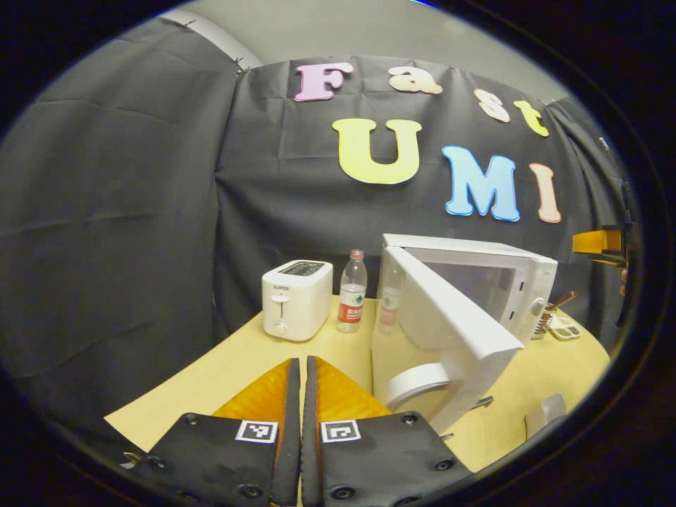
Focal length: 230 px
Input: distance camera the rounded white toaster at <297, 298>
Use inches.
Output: 19.4 in
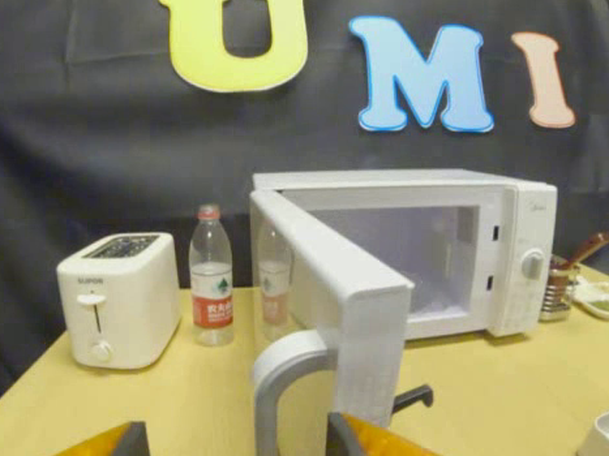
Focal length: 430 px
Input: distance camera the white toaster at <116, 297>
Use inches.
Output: 20.3 in
